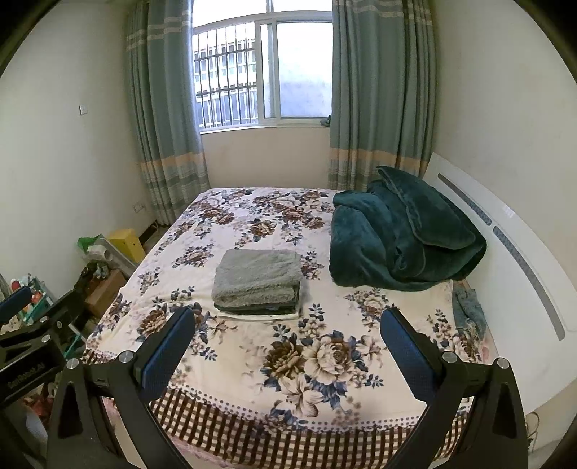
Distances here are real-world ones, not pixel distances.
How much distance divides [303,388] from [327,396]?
0.08 m

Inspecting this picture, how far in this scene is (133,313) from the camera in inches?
31.51

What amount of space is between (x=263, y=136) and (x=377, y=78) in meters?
1.06

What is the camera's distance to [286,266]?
0.73 meters

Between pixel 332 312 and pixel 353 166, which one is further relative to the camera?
pixel 353 166

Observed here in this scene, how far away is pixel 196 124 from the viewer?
1.65 m

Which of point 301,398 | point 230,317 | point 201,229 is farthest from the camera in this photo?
point 201,229

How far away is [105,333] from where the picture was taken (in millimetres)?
692

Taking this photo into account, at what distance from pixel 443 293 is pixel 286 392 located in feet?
2.76

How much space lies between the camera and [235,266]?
0.77m

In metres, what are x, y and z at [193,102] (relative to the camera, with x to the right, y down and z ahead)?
(-0.819, -1.250, 1.519)

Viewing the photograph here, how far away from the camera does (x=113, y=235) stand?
5.107 feet

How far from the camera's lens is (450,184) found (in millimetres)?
1188

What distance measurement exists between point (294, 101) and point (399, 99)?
0.86 m

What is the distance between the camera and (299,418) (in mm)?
513

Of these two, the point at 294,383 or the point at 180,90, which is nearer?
the point at 294,383

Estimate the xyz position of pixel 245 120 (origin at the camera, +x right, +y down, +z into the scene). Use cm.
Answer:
(-38.5, -115.5, 180.4)
